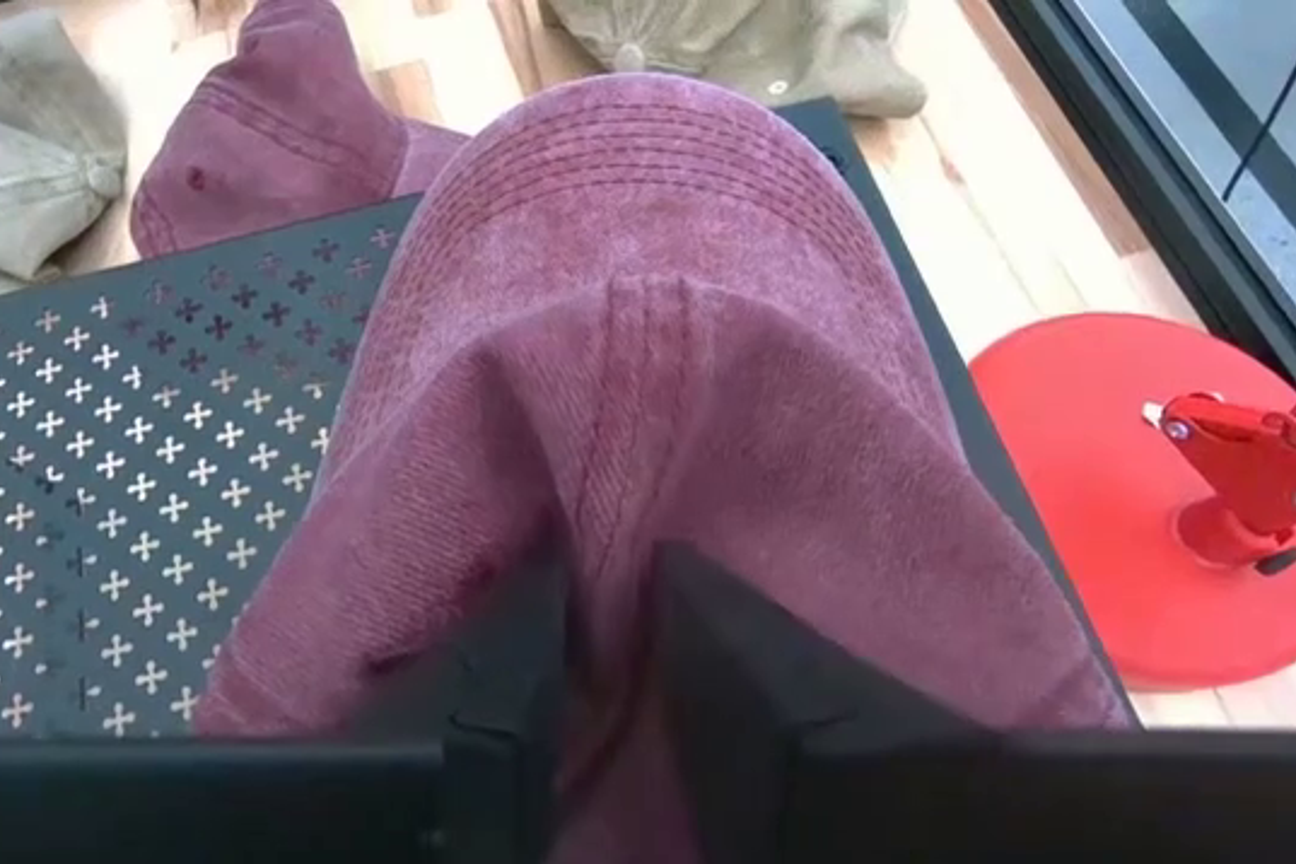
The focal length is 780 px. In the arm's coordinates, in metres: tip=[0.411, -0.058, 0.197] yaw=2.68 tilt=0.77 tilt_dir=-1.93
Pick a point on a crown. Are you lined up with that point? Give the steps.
Crown: at (609, 544)
Going straight down, the gripper lands at: (613, 571)
Gap right in the picture ≈ 0.000 m
Gap up in the picture ≈ 0.000 m
Picture right, in the arm's axes = (cos(yaw), sin(yaw)) = (cos(2.68), sin(2.68)) = (-0.895, 0.445)
Picture up, in the arm's axes = (-sin(yaw), cos(yaw)) = (-0.445, -0.895)
Move = gap right × picture right + gap up × picture up = 0.000 × (-0.895, 0.445) + 0.000 × (-0.445, -0.895) = (0.000, 0.000) m
Goal = tip + move = (0.411, -0.058) + (0.000, 0.000) = (0.411, -0.058) m
Length of the move = √(0.000² + 0.000²) = 0.000 m
Lined up (within 0.02 m)? 0.000 < 0.02, so yes
